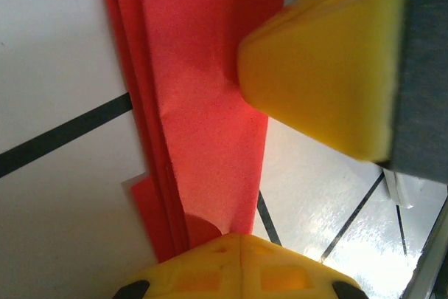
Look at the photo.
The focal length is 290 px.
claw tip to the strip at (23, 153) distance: 6 cm
